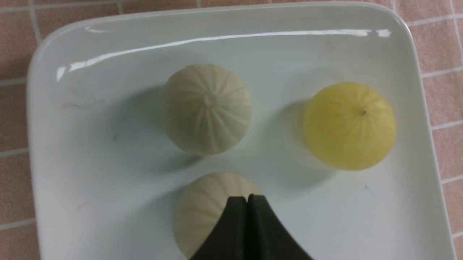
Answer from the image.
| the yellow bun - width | 5.3 cm |
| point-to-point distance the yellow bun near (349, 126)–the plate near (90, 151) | 14.7 cm |
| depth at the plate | 18.8 cm |
